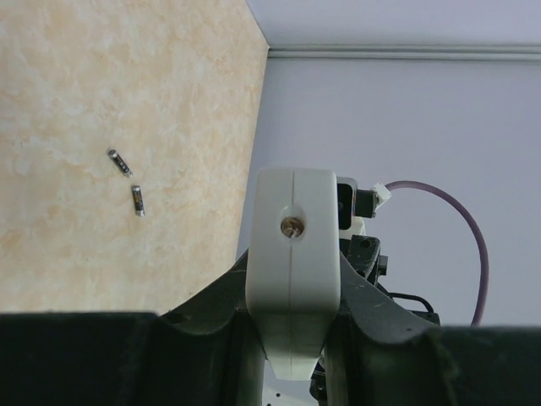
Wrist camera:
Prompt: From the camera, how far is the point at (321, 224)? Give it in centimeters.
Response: 8.4 centimeters

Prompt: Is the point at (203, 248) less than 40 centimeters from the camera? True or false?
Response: false

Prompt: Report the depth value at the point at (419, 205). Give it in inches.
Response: 32.5 inches

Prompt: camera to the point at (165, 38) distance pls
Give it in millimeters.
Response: 528 millimeters

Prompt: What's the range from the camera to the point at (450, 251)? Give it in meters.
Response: 0.793 meters

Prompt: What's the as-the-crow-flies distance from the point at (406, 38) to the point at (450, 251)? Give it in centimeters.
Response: 51.0 centimeters

